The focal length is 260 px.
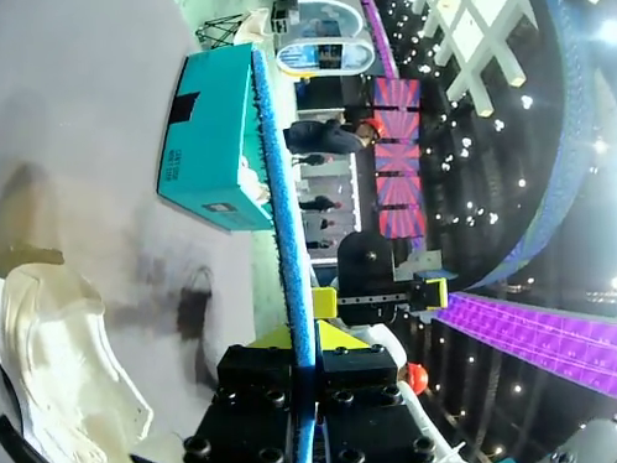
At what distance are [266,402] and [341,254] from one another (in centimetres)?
24.9

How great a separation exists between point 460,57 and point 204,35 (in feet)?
15.571

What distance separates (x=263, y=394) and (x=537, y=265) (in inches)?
191.88

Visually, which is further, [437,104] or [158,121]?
[437,104]

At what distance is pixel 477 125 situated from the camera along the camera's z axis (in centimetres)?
412.4

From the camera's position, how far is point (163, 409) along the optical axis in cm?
28.6

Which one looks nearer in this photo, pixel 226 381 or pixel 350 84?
pixel 226 381

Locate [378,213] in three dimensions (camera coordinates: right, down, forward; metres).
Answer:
(1.662, -0.423, 6.034)

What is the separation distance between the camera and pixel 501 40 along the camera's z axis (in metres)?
2.573

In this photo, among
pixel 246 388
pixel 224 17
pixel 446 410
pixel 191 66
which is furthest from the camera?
pixel 446 410

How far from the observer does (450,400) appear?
4.529 meters

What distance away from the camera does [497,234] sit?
3912 millimetres

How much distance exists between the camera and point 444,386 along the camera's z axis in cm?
488.9

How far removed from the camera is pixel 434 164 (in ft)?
18.730

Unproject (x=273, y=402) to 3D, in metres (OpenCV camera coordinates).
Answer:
(-0.011, 0.049, 0.064)

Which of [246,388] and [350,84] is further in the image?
[350,84]

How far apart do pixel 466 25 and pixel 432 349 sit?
7.529 meters

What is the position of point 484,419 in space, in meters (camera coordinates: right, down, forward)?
(3.464, 3.826, 3.331)

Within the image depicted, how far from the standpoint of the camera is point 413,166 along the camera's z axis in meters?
5.912

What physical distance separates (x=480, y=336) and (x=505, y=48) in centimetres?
497.2

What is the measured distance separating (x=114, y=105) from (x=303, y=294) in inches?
13.35

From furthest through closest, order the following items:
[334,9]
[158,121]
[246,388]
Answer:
[334,9]
[158,121]
[246,388]

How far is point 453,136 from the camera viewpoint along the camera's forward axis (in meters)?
5.003
